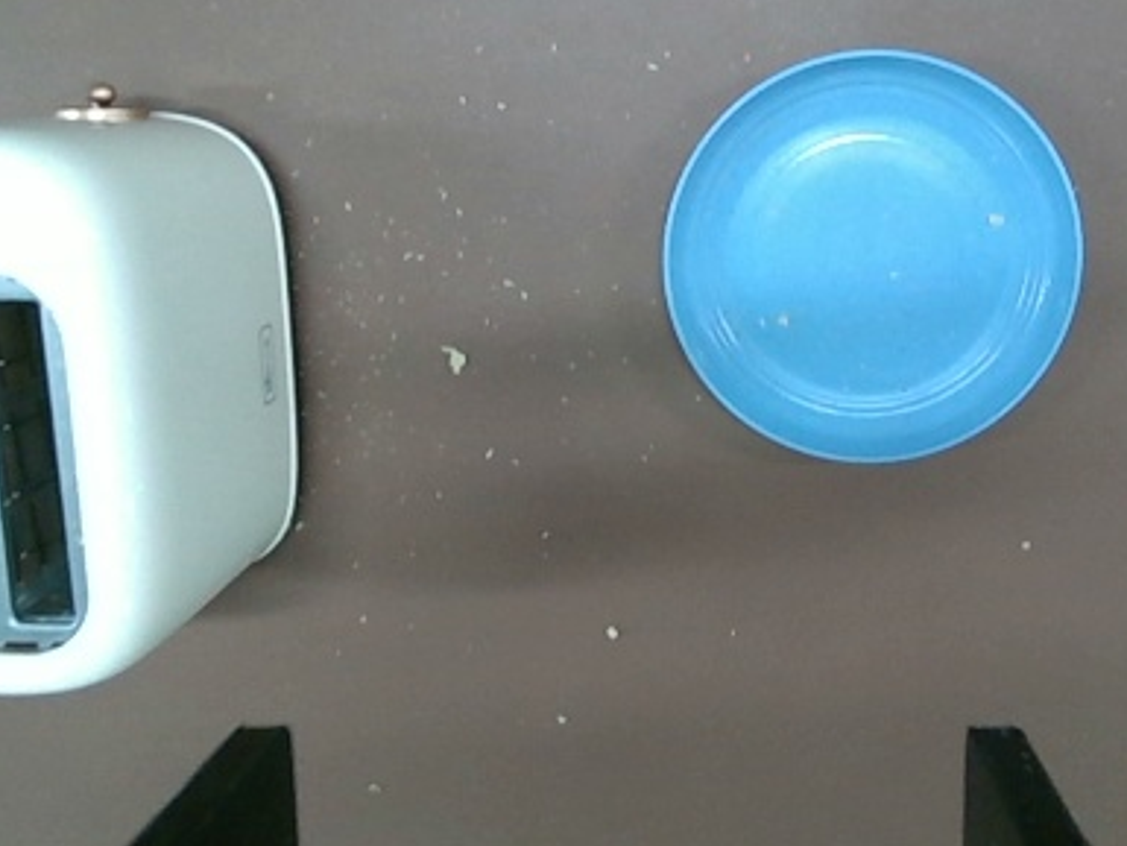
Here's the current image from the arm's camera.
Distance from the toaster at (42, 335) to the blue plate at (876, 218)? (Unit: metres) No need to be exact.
Roughly 0.36m.

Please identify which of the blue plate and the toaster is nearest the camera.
The toaster.

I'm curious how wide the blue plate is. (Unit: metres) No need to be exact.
Roughly 0.20m.

